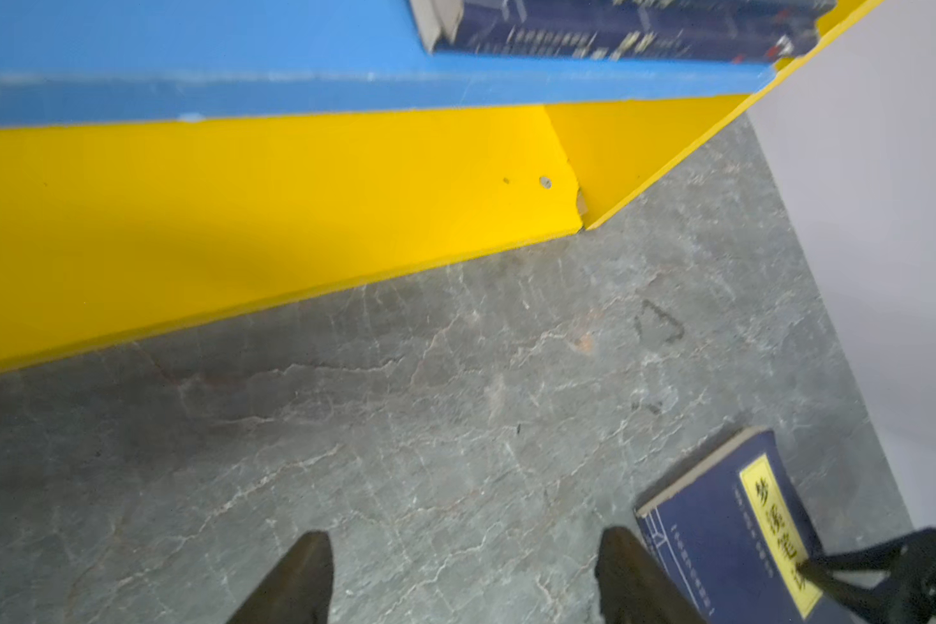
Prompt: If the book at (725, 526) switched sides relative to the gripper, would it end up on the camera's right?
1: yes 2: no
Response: 2

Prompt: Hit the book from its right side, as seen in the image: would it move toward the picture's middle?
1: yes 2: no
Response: 1

